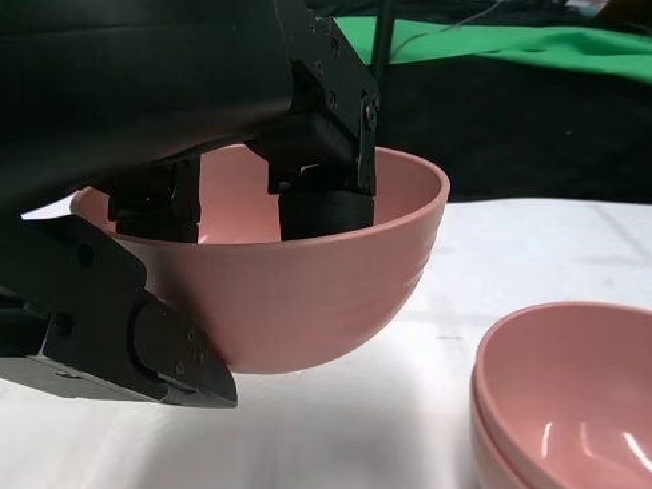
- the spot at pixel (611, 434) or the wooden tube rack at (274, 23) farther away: Not found
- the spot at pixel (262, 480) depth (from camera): 8.4 inches
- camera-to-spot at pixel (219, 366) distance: 5.3 inches
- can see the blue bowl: No
